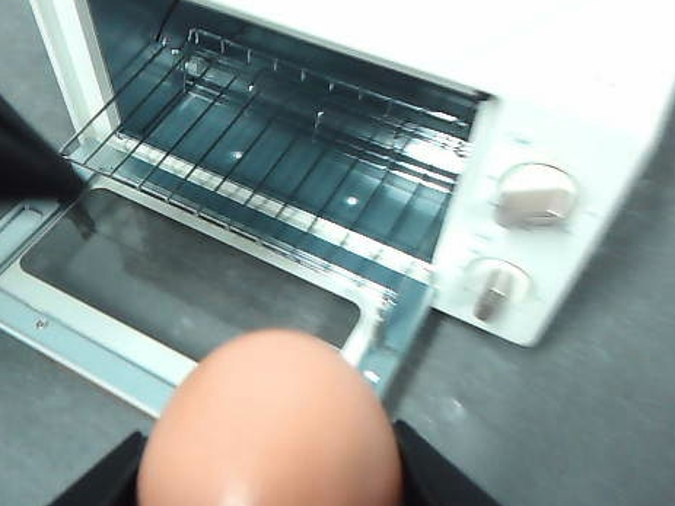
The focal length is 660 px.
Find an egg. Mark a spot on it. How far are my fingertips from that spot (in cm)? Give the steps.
Where the fingertips would meet: at (270, 447), depth ~ 12.3 cm
Egg: at (268, 489), depth ~ 8.7 cm
Ahead = object depth - fingertip depth = 8.7 - 12.3 = -3.6 cm
Right of the fingertips ~ 0.0 cm
Down from the fingertips ~ -0.3 cm
Straight-line distance = sqrt(ahead**2 + right**2 + down**2) = sqrt((-3.6)**2 + 0.0**2 + (-0.3)**2) = 3.6 cm
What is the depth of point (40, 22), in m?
0.428
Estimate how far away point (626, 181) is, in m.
0.292
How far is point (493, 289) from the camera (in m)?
0.375
